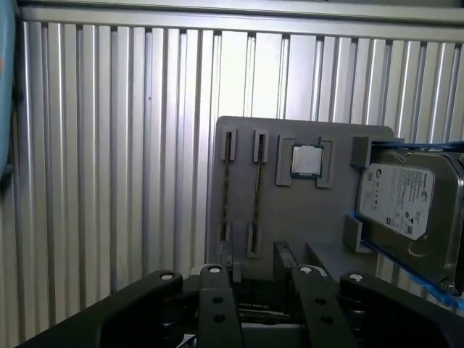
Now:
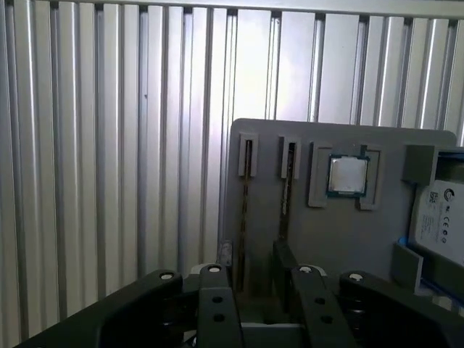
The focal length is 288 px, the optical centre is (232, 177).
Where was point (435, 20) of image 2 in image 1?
[375, 40]
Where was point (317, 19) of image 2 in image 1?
[283, 38]
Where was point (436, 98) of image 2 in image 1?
[378, 100]
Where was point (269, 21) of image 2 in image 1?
[246, 40]
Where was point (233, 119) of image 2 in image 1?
[218, 118]
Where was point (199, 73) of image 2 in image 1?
[192, 81]
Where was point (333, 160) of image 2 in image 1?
[295, 148]
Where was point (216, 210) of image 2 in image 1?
[205, 189]
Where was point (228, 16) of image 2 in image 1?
[214, 36]
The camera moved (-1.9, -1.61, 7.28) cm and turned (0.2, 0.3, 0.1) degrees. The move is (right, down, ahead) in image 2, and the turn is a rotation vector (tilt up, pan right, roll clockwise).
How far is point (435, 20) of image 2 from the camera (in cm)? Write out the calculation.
Same point in image 1: (375, 40)
Lens distortion: small
With the camera's turn undone = (375, 40) rotated by (-0.2, -0.3, -0.1) degrees = (373, 41)
Parallax in x = 373 - 435 = -62 px
Pixels from centre = 373 - 232 = 141 px
Depth = (focal length * move right - pixels from centre * move ahead) / parallax = (288 * (-1.9) - 141 * 7.28) / (-62) = (-547.2 - 1026.48) / (-62) = -1573.68 / (-62) = 25.4 cm
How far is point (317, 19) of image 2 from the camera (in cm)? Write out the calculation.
Same point in image 1: (283, 38)
Lens distortion: small
With the camera's turn undone = (283, 38) rotated by (-0.2, -0.3, -0.1) degrees = (281, 39)
Parallax in x = 281 - 317 = -36 px
Pixels from centre = 281 - 232 = 49 px
Depth = (focal length * move right - pixels from centre * move ahead) / parallax = (288 * (-1.9) - 49 * 7.28) / (-36) = (-547.2 - 356.72) / (-36) = -903.92 / (-36) = 25.1 cm
